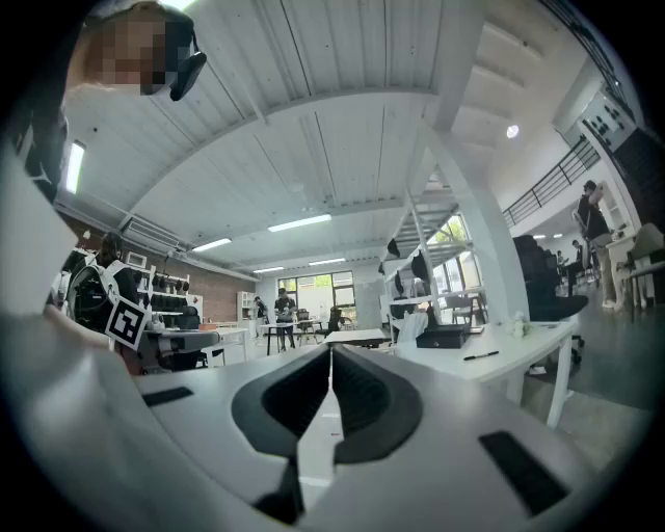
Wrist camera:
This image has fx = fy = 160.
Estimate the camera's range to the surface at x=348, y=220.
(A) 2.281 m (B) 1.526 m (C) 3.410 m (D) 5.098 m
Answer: (C) 3.410 m
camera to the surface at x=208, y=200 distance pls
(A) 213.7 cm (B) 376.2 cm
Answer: (A) 213.7 cm
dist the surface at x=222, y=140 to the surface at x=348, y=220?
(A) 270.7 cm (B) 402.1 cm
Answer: (A) 270.7 cm
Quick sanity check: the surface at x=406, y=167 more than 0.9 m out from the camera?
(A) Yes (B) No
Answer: (A) Yes
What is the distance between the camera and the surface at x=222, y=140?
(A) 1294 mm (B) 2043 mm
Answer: (A) 1294 mm
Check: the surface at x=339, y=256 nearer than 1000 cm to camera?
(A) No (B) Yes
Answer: (B) Yes
